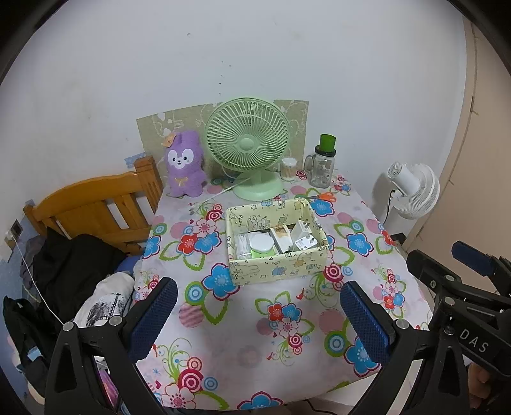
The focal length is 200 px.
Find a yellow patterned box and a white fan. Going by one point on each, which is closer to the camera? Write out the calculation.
Yellow patterned box: pixel (268, 214), depth: about 46.8 cm
White fan: pixel (417, 183), depth: about 65.4 cm
Comparison: 46.8 < 65.4
Closer to the camera: yellow patterned box
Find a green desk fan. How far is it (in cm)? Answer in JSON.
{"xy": [247, 132], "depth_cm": 41.8}
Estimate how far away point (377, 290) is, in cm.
37.9
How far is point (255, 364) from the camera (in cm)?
28.9
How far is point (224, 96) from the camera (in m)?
0.52
